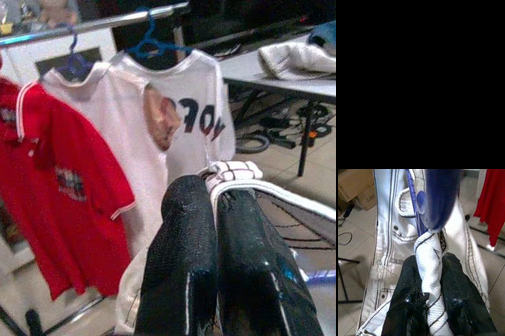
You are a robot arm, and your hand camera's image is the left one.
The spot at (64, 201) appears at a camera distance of 71.0 cm.
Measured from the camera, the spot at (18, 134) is 55.1 cm away.
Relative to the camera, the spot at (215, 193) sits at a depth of 8.4 cm.
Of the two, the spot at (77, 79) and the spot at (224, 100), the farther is the spot at (224, 100).
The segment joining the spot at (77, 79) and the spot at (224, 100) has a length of 36.5 cm.
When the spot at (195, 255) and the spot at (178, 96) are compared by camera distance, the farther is the spot at (178, 96).
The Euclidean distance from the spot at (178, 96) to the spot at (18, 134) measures 39.1 cm.
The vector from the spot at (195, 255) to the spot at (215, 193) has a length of 2.8 cm.
